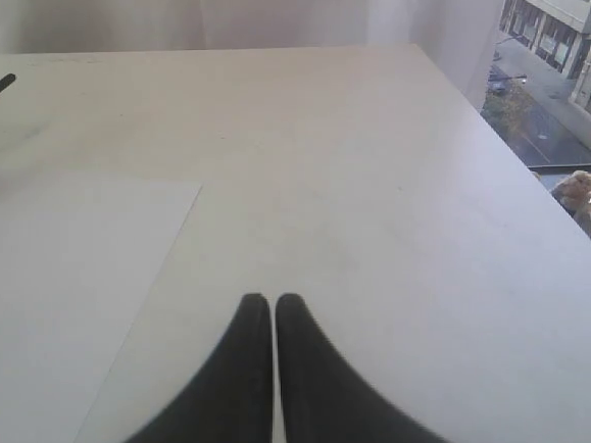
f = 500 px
For the next grasp on the white paper at (50, 260), shift left or shift right?
I'd say left.
what is distance of the white paper at (50, 260) to the camera
(Unit: cm)
35.6 cm.
